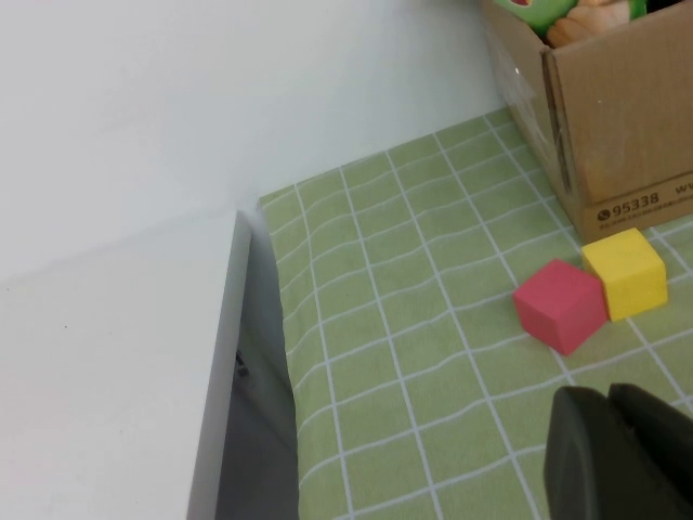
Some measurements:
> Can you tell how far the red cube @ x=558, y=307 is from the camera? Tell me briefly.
Looks like 412 millimeters.
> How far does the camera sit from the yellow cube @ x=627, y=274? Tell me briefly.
412 millimeters.
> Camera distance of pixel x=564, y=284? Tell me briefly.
It's 423 millimeters away.
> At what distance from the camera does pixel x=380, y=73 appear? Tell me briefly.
About 661 millimeters.
